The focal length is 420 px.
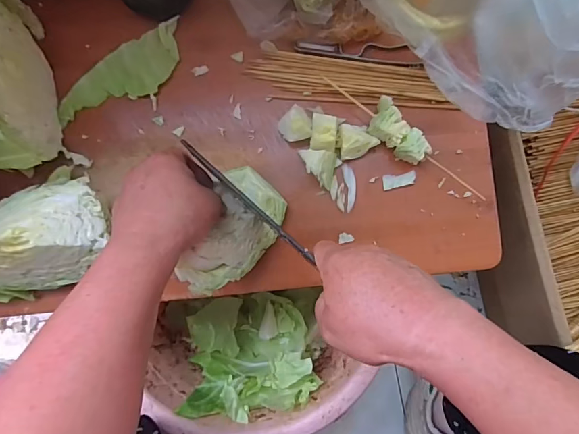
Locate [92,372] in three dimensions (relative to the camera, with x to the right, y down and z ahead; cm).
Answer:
(-10.7, 8.7, 24.7)

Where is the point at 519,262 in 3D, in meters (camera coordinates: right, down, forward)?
(0.313, 0.061, 0.531)

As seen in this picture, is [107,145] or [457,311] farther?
[107,145]

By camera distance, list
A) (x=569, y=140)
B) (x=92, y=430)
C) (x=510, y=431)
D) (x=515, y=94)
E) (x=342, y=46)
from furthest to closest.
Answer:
(x=569, y=140)
(x=342, y=46)
(x=515, y=94)
(x=92, y=430)
(x=510, y=431)

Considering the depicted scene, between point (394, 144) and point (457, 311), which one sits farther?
point (394, 144)

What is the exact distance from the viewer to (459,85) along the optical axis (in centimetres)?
41.8

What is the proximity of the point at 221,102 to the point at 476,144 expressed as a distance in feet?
0.944

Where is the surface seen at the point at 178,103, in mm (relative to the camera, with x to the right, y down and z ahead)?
(-117, -124, 469)

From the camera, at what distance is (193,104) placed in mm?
469

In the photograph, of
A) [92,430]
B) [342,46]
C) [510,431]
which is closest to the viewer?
[510,431]

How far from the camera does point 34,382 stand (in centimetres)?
23.6

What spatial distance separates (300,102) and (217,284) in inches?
8.48

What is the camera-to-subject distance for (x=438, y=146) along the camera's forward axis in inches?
17.82

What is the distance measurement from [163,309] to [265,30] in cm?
44.0

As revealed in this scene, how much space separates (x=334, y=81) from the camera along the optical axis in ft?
1.481

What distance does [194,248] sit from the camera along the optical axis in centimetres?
38.0

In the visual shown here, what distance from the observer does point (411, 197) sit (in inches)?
17.67

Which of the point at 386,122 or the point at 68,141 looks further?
the point at 68,141

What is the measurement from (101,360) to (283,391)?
1.201 ft

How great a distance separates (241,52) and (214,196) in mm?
195

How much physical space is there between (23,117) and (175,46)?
16.3 cm

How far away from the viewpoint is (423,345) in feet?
0.784

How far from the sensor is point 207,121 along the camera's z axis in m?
0.467
